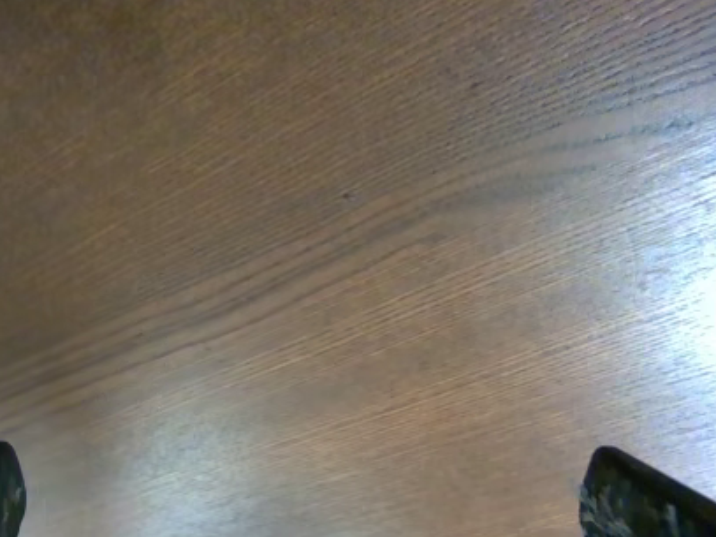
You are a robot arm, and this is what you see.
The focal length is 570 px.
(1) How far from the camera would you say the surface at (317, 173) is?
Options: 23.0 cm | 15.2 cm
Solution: 23.0 cm
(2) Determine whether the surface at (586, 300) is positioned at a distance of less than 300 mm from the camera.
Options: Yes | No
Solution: Yes
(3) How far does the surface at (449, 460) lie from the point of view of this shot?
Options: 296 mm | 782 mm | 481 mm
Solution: 296 mm
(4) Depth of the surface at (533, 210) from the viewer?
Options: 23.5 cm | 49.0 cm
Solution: 23.5 cm
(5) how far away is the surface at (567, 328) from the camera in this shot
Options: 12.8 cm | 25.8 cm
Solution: 25.8 cm
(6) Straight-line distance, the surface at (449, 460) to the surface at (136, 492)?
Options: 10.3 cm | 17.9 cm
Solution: 17.9 cm
